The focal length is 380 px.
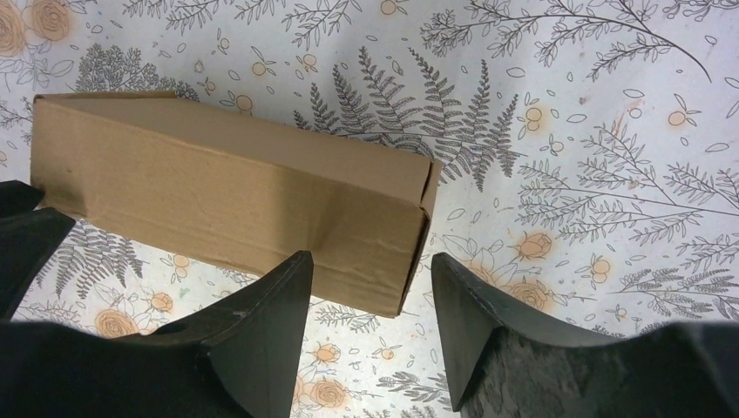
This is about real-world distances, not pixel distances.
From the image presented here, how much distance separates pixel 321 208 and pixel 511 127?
5.44 inches

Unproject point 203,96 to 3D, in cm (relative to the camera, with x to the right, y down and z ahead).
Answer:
(-11.2, -7.8, 24.8)

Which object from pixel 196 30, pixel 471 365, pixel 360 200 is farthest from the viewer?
pixel 196 30

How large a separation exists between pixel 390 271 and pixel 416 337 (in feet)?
0.473

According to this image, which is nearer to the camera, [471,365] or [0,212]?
[471,365]

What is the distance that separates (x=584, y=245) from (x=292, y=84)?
0.213m

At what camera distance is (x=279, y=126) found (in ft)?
0.748

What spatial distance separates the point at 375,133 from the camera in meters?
0.239

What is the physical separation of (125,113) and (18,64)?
0.563ft

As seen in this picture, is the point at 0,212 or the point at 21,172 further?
the point at 21,172

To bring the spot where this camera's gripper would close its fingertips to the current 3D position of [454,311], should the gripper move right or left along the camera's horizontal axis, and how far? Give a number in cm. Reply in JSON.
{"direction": "right", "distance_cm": 2.4}

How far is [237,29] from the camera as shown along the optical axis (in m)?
0.233

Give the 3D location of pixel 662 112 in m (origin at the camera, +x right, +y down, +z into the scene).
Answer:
(0.166, -0.058, 0.213)

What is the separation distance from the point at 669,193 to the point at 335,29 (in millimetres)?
224

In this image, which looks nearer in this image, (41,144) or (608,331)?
(41,144)

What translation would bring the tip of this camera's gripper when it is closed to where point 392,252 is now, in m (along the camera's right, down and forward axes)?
(0.009, -0.002, 0.001)

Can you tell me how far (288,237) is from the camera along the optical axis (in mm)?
157

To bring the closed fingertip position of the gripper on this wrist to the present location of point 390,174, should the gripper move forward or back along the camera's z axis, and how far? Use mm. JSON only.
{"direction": "forward", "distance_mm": 23}

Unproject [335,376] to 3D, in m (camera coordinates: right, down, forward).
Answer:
(-0.029, 0.130, 0.298)

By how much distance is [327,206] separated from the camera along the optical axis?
15.1 cm

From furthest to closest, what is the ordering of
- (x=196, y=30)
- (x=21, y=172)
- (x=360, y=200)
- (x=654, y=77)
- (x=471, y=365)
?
(x=21, y=172) → (x=196, y=30) → (x=654, y=77) → (x=360, y=200) → (x=471, y=365)

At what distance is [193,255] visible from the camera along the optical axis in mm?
167

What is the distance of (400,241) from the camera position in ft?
0.490

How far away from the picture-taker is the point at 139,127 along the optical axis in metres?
0.158

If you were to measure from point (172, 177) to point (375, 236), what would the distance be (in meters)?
0.090

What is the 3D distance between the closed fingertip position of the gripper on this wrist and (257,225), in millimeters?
50

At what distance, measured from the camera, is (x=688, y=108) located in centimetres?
21.1
